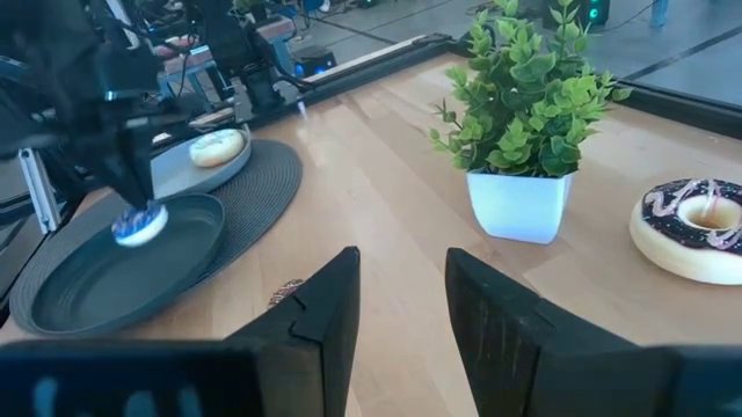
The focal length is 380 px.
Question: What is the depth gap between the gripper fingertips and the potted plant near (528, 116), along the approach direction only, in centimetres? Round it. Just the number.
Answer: 14

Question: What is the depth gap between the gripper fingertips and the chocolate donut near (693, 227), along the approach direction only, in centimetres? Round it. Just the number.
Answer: 11

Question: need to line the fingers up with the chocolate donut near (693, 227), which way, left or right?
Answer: right

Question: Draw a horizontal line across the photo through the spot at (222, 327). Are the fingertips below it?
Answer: no

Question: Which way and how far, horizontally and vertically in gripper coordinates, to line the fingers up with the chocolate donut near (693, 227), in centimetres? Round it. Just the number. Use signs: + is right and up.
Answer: [+19, -4]

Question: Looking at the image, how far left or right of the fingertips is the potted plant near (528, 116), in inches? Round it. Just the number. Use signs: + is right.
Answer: +3

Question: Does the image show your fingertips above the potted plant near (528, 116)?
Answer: no

